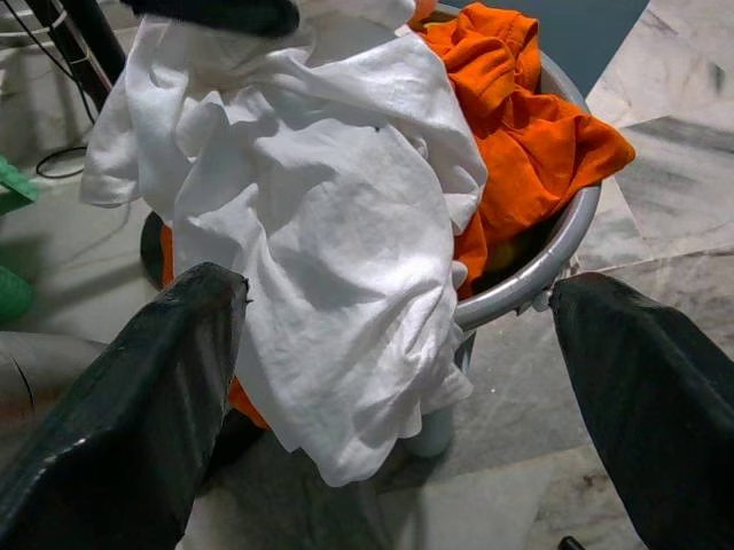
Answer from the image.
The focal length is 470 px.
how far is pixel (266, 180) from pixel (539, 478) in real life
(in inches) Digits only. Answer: 27.9
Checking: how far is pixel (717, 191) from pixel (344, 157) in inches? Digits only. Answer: 42.2
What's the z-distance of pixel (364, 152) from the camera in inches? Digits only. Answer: 9.0
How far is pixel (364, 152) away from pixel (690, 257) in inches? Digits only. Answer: 36.9
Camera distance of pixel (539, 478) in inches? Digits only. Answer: 28.9
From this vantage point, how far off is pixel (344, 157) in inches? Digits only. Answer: 8.9
